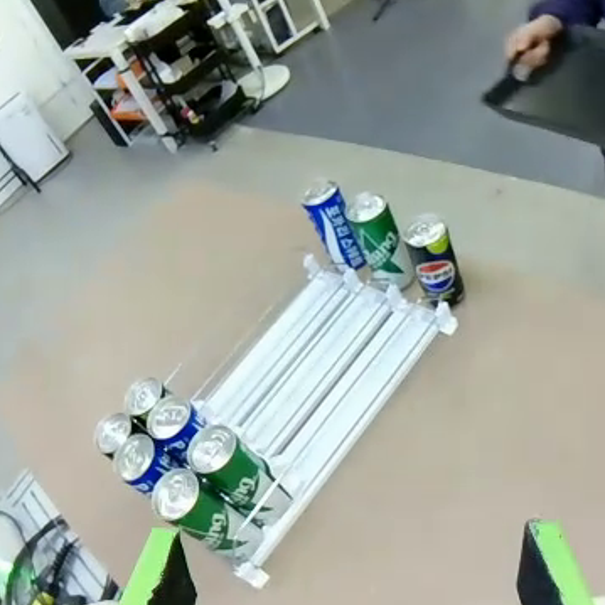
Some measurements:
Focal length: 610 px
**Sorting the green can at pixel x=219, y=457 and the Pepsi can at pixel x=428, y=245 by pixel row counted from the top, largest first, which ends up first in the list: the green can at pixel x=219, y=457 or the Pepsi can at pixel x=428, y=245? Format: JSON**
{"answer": "the green can"}

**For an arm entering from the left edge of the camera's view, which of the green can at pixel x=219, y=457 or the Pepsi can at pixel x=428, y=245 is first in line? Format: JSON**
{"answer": "the green can"}

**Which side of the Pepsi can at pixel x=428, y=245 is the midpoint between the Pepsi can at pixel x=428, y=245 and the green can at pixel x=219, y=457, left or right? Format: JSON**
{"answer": "left"}

